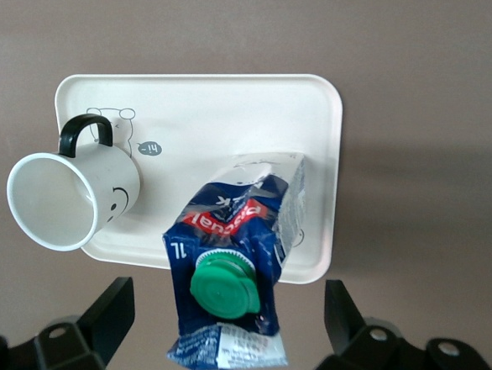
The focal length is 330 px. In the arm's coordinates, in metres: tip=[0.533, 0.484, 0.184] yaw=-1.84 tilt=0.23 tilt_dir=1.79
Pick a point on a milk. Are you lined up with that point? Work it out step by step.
Milk: at (235, 253)
Going straight down, the gripper lands at: (232, 287)
Offset right in the image ≈ 0.005 m
Offset up in the image ≈ 0.024 m
Image right, in the arm's axes = (cos(yaw), sin(yaw)) = (cos(-1.84), sin(-1.84)) = (-0.266, -0.964)
Image up, in the arm's axes = (-sin(yaw), cos(yaw)) = (0.964, -0.266)
Move = offset right · image right + offset up · image up = 0.005 · (-0.266, -0.964) + 0.024 · (0.964, -0.266) = (0.022, -0.011) m
New position = tip + move = (0.533, 0.484) + (0.022, -0.011) = (0.555, 0.473) m
Length of the move = √(0.022² + (-0.011)²) = 0.025 m
Lined up (within 0.02 m)? 0.025 ≥ 0.02, so no
